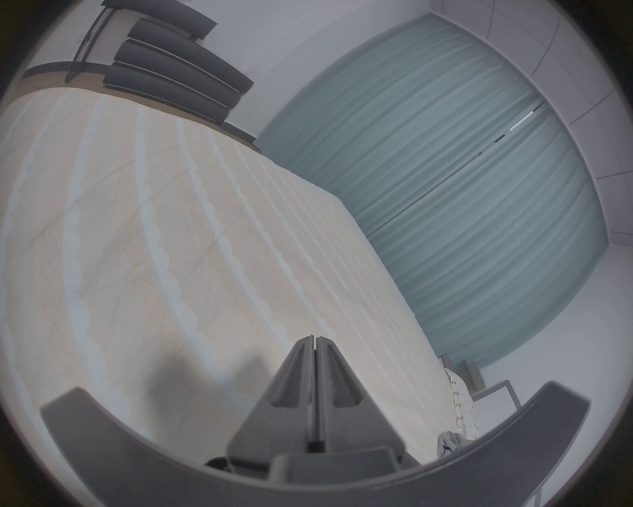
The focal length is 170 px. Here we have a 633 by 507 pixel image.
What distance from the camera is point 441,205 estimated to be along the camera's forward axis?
1.085 meters

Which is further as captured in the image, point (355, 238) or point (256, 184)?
point (355, 238)

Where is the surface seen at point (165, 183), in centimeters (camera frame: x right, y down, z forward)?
(-18.0, -8.4, 15.5)

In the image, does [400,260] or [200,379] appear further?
[400,260]

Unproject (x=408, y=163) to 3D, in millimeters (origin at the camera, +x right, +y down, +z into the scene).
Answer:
(725, -708, 1145)

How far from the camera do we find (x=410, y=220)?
119.5cm

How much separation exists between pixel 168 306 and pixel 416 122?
1730 millimetres

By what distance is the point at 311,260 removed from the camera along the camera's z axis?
0.332 metres

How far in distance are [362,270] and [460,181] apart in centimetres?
118.4

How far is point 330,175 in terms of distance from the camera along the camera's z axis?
1.418 meters

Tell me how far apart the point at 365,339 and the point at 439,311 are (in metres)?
1.288

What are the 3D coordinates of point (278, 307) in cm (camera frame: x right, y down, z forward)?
(-4.5, 6.4, 19.7)

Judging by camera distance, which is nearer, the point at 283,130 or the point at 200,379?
the point at 200,379

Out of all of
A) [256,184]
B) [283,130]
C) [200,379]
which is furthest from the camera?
[283,130]

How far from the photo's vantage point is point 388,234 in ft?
4.180

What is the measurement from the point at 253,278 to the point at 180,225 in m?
0.100

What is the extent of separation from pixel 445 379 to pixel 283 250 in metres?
1.283

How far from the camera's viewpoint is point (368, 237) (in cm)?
133.9

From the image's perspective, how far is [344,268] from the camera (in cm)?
44.5

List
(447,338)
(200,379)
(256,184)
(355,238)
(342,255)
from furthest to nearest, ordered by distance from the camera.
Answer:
(447,338) > (355,238) > (342,255) > (256,184) > (200,379)

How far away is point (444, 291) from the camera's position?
1143 mm

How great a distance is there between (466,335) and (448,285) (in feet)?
1.770

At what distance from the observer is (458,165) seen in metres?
0.978
